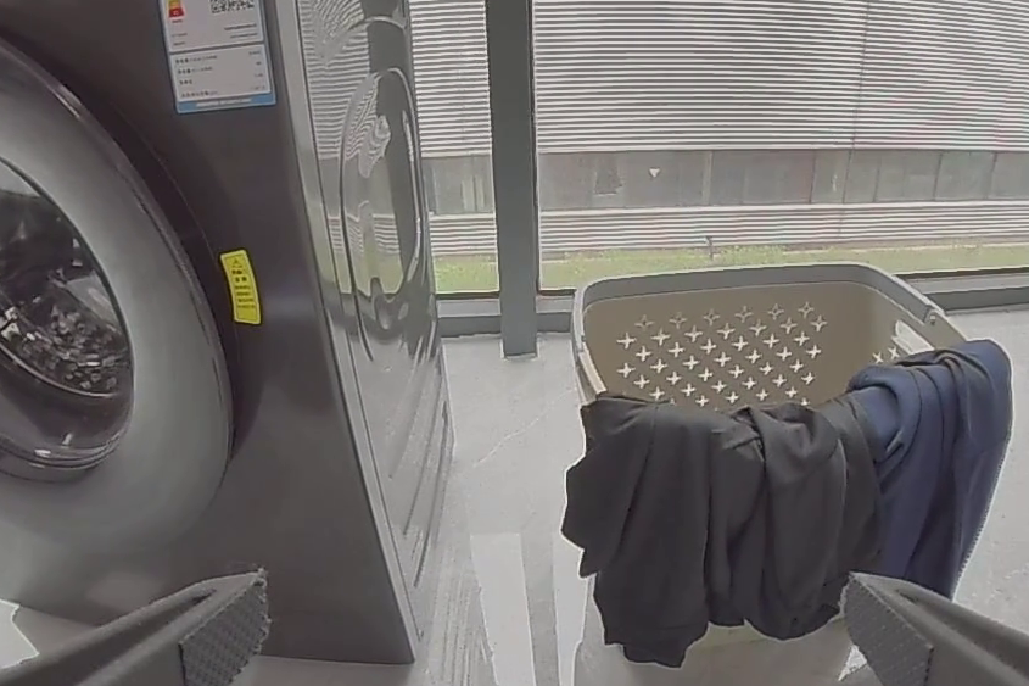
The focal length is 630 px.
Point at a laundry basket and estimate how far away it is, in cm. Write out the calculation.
Position in the image: (728, 339)
Edge pixels: (573, 351), (950, 321)
Apparent span = √((950 − 573)² + (351 − 321)²) = 378 px
Physical span ≈ 40.9 cm
Distance = focal length × physical span ÷ apparent span = 630 × 40.9 ÷ 378 = 68.2 cm
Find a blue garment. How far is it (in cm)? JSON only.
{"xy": [932, 411], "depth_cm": 46.6}
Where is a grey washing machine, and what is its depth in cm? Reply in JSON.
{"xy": [88, 79], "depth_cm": 33.7}
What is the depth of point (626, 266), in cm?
129.2
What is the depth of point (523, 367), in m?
1.16
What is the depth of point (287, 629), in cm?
57.6
